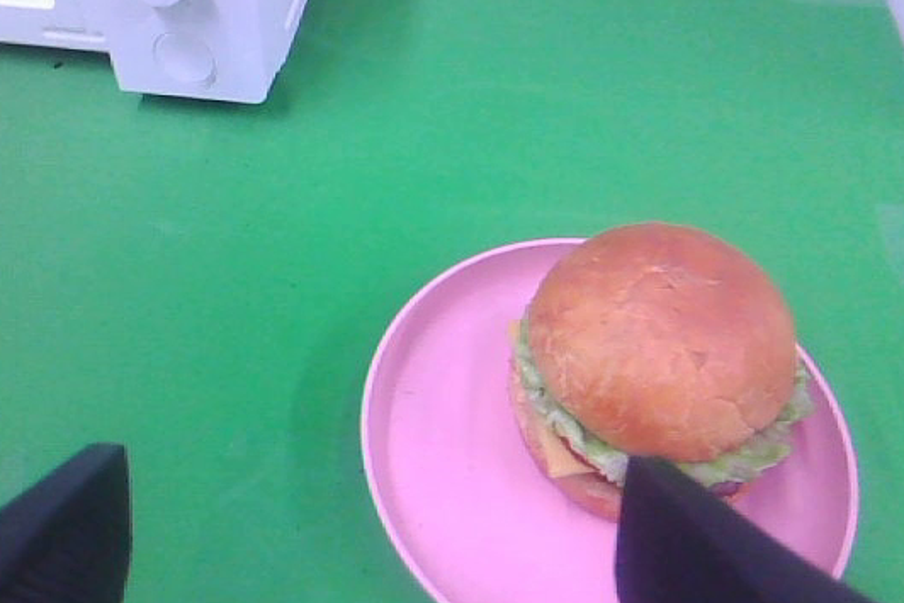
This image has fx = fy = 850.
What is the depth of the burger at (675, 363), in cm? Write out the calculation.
Physical span ≈ 10.3 cm
Edges: (515, 404), (794, 334)
Span in pixels = √((794 - 515)² + (404 - 334)²) = 288 px
Depth = focal length × physical span / span in pixels = 850 × 10.3 / 288 = 30.4 cm
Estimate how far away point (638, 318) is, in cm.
29.2
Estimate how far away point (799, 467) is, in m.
0.343
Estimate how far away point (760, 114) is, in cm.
50.3
